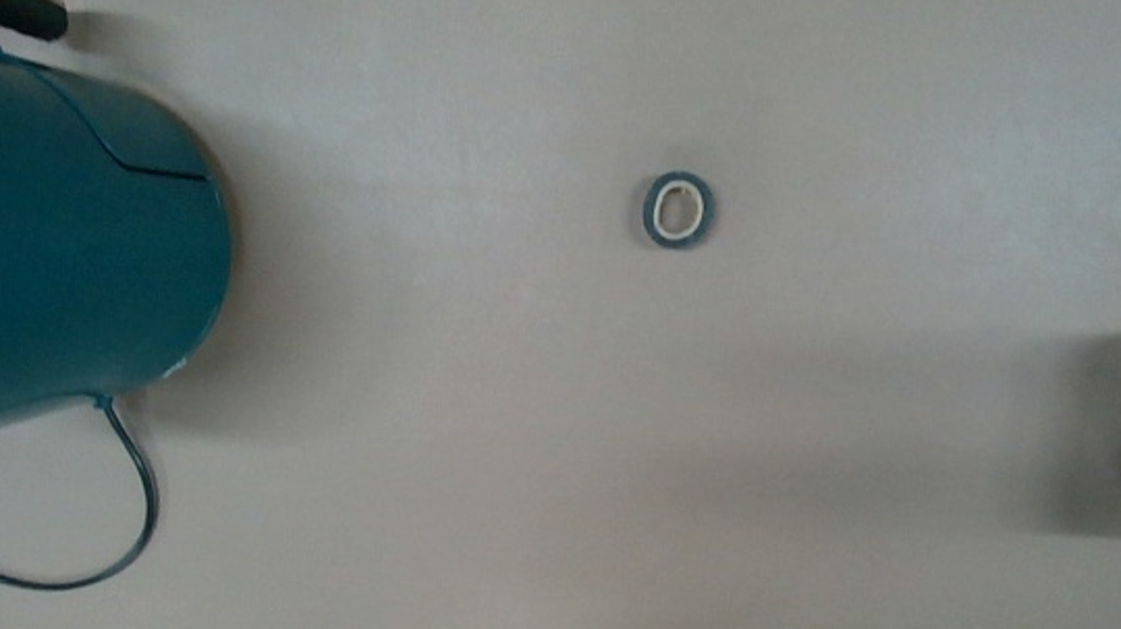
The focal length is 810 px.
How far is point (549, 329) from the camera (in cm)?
60.8
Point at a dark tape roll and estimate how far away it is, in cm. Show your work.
Pixel: (679, 202)
Endpoints: (678, 171), (678, 248)
Size in the image = 248 - 171 = 77 px
Actual size ≈ 5.5 cm
Depth = focal length * actual size / size in the image = 810 * 5.5 / 77 = 57.9 cm
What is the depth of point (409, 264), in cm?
60.2
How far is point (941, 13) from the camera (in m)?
0.56
